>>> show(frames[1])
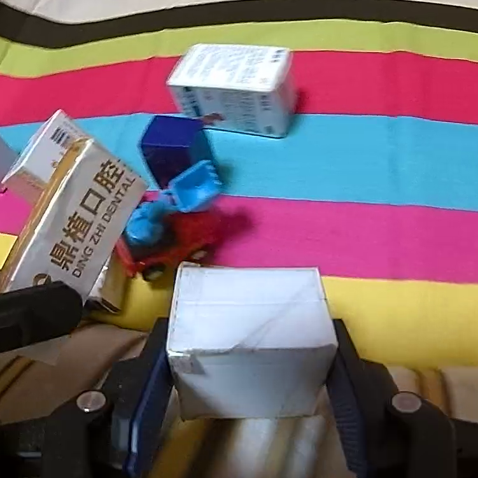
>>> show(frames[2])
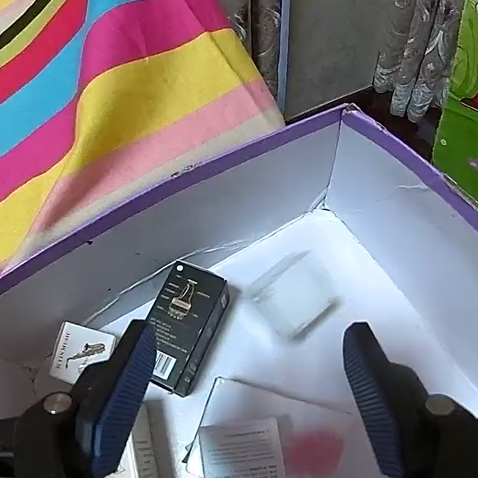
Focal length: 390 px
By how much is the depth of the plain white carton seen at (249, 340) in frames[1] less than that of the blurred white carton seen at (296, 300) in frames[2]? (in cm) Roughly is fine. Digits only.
19

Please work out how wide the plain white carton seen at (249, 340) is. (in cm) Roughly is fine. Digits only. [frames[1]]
4

